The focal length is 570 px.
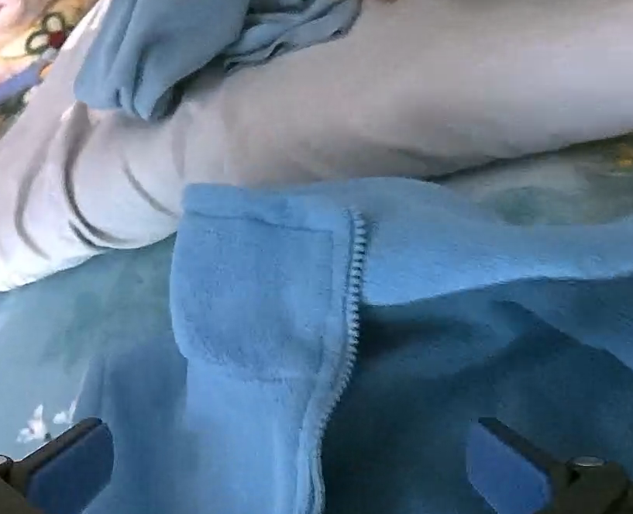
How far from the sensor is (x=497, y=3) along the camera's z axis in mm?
284

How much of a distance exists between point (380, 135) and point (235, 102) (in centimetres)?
10.5

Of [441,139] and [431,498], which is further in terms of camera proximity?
[441,139]

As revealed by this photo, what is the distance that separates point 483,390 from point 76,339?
30.2cm

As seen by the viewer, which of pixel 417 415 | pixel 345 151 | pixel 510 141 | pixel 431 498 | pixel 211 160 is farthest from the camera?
pixel 211 160

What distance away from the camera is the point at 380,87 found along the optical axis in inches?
11.43

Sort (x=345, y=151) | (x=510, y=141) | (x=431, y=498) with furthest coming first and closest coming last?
(x=345, y=151)
(x=510, y=141)
(x=431, y=498)

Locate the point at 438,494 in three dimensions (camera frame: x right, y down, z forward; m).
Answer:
(0.044, 0.083, 0.191)

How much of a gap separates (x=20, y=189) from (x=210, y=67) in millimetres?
202

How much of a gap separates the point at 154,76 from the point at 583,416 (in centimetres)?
31.5

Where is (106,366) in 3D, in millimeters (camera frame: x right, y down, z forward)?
(-114, 59, 298)

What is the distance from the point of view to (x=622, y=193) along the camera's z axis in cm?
23.7

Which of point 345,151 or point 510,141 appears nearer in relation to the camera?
point 510,141

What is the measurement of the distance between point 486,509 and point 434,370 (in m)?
0.059

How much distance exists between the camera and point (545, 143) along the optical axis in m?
0.260

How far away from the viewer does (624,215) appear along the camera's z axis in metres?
0.231

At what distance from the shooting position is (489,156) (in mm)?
274

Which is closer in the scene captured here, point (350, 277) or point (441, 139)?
point (350, 277)

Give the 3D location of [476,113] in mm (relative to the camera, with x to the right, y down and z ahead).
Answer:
(76, -69, 264)

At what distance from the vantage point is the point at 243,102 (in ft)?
1.122

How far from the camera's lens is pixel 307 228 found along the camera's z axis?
24.0 centimetres

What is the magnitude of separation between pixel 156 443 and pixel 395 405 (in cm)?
11.5

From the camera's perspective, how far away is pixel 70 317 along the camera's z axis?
0.414 meters
